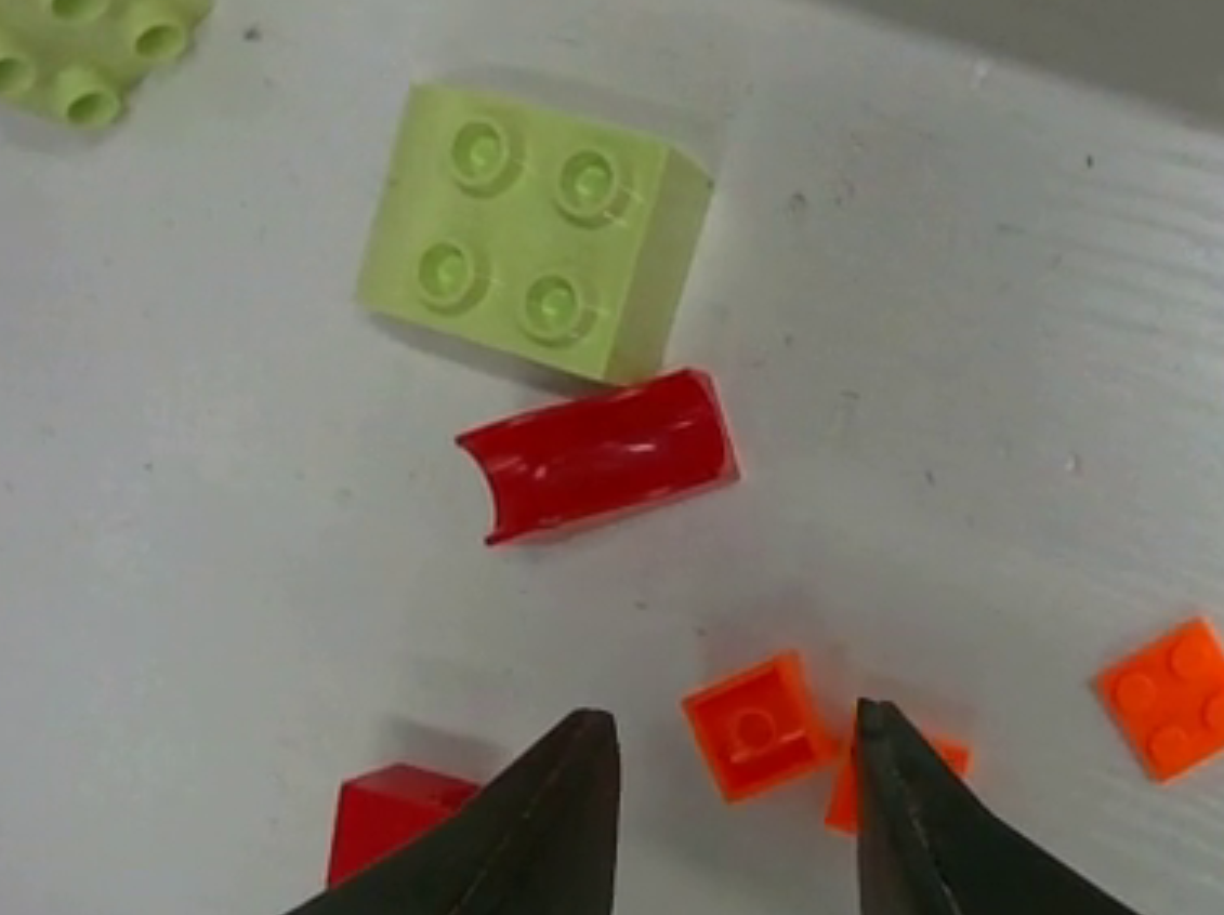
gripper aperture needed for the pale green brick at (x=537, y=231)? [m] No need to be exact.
It's about 0.04 m across.
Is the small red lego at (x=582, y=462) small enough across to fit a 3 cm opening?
yep
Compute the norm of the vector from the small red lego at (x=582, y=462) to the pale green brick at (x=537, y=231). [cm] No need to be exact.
Best guess: 3 cm.
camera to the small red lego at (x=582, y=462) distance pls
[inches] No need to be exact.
It's about 7 in away.
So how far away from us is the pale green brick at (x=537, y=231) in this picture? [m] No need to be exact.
Roughly 0.17 m from the viewpoint.
